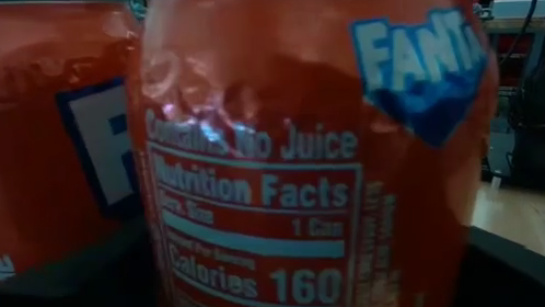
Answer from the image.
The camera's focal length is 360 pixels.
Can you estimate how far the spot at (300, 23) is from the orange can @ (306, 159)? Answer: ~21mm
How far apart are the spot at (450, 305) and the spot at (397, 160) in real space, point to point? Answer: ~47mm
Say the depth of the spot at (300, 23). Answer: ~54mm
Going by depth from the camera, is the spot at (450, 305) the nearer one relative to the spot at (169, 86)? Answer yes or no. Answer: no
Is the spot at (501, 157) or is the orange can @ (306, 159) the farther one from the camera? Answer: the spot at (501, 157)
Say the depth of the spot at (397, 160). Answer: ~57mm
